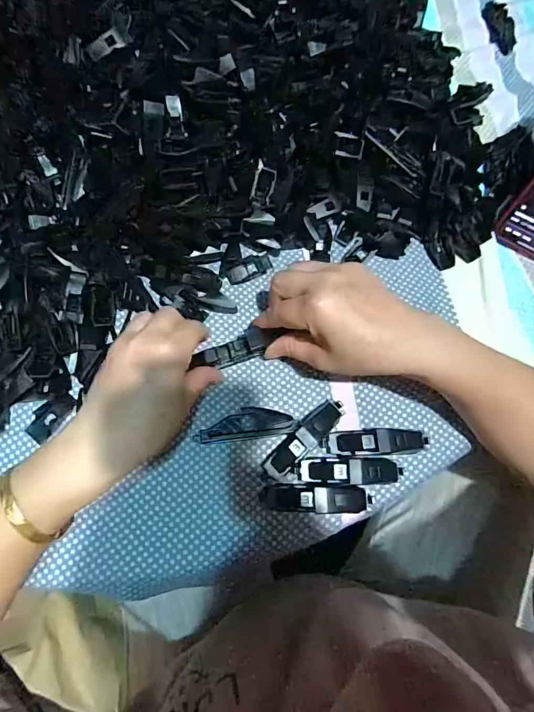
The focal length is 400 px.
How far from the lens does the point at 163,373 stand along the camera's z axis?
0.251 metres

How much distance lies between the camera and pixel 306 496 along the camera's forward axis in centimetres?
30.3

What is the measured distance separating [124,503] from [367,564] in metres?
0.295

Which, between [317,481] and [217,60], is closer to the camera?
[317,481]

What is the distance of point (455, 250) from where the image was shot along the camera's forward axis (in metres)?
0.374

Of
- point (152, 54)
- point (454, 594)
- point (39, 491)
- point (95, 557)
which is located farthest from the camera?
point (454, 594)

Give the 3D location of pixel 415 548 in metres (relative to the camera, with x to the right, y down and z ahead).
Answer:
(0.152, 0.199, 0.432)

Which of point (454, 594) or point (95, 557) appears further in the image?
point (454, 594)

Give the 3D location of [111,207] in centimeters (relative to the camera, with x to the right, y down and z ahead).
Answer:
(-13.4, -12.7, 32.8)

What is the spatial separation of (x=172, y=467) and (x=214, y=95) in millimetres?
319

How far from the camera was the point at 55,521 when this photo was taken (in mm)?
237

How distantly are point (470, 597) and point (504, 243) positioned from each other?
0.337 meters

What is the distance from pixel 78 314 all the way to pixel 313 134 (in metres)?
0.262

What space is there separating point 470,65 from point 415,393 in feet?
1.309

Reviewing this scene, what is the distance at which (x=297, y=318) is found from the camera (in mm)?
267

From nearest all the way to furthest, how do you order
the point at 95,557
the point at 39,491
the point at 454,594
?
the point at 39,491 < the point at 95,557 < the point at 454,594

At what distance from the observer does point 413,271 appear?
0.371 metres

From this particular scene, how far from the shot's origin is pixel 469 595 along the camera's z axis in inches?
15.76

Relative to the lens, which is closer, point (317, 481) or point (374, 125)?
point (317, 481)

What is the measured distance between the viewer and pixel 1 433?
0.996 feet

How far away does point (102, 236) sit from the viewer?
1.071 feet

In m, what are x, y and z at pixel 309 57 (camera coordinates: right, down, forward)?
(0.040, -0.278, 0.357)

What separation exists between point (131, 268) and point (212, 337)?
92 millimetres
